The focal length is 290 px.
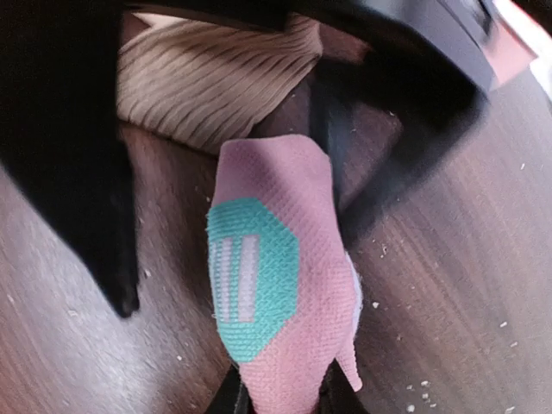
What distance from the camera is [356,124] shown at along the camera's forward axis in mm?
155

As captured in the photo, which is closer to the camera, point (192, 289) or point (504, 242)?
point (192, 289)

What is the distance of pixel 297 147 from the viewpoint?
8.1 cm

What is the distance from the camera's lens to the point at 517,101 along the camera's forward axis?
0.786 ft

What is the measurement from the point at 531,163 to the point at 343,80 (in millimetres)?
242

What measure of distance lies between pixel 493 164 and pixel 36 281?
0.290 m

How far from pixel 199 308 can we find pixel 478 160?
7.97 inches

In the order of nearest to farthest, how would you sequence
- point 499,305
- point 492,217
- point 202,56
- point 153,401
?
point 153,401, point 202,56, point 499,305, point 492,217

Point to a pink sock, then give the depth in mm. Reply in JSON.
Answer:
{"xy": [289, 293], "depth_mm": 69}

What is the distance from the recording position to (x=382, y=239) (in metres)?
0.136

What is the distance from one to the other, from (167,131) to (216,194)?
0.056 metres

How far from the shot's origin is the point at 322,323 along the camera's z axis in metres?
0.068

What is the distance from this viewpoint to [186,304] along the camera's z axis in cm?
10.5

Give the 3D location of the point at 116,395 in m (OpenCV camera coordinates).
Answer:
(-0.065, 0.075, 0.085)

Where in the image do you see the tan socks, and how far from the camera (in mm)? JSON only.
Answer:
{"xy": [207, 86], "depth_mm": 124}

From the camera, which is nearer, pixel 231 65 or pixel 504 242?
pixel 231 65

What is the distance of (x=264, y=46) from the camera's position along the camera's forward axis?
0.134 metres

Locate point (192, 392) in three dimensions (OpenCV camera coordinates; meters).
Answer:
(-0.034, 0.073, 0.094)

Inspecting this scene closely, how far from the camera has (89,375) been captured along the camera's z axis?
85mm
